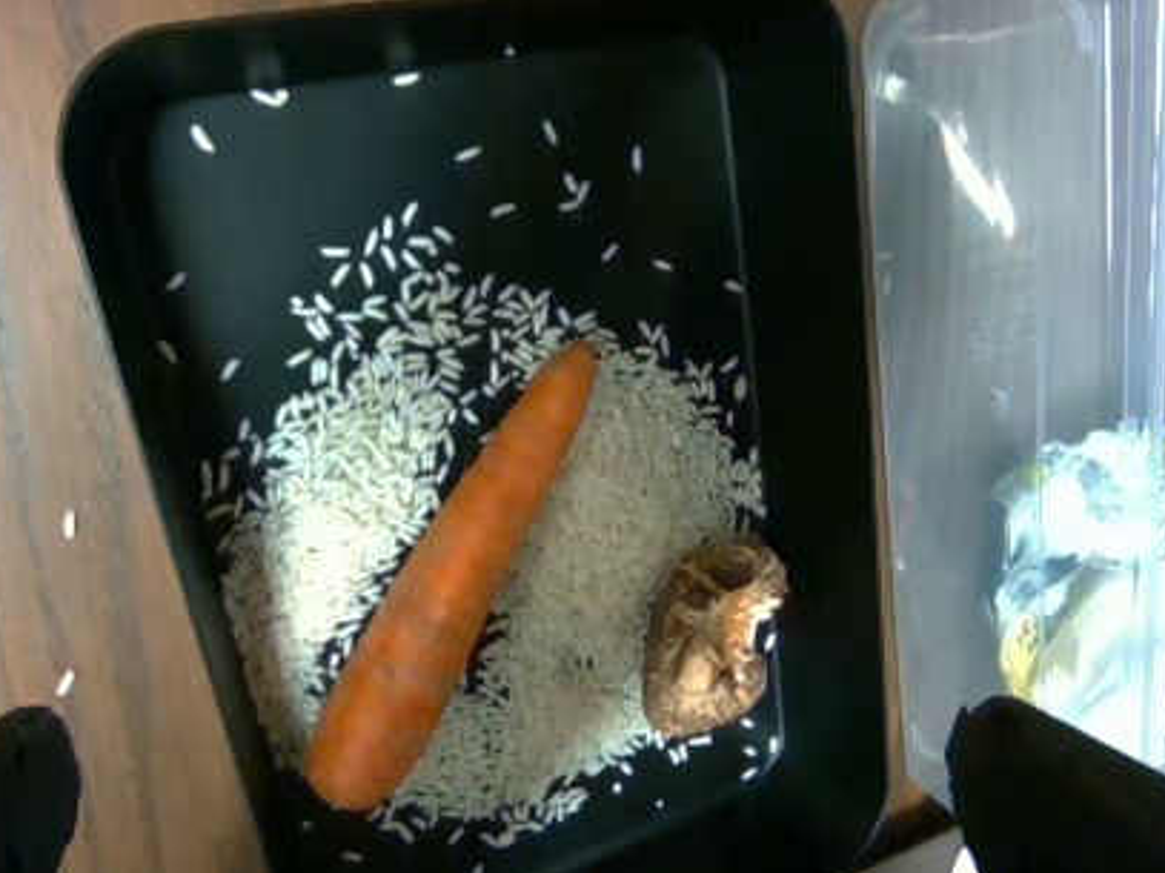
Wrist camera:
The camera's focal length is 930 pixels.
Turned upside down by a half turn, would the image show the carrot in its right half?
Options: no | yes
yes
Which border of the frame, right or left, lies furthest from the carrot?
Options: right | left
right
